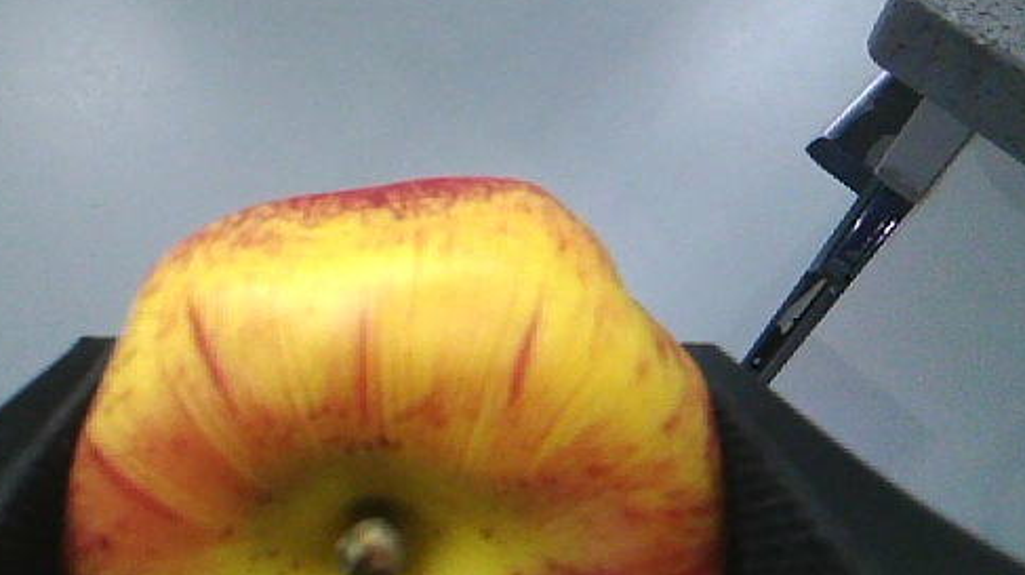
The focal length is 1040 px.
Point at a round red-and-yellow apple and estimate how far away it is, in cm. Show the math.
Pixel: (394, 453)
Opposite edges: (81, 437), (716, 437)
Apparent span = 716 - 81 = 635 px
Real span ≈ 5.8 cm
Depth = focal length * real span / apparent span = 1040 * 5.8 / 635 = 9.5 cm
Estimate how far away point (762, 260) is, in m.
1.18
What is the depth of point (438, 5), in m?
1.37
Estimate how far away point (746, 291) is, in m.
1.17
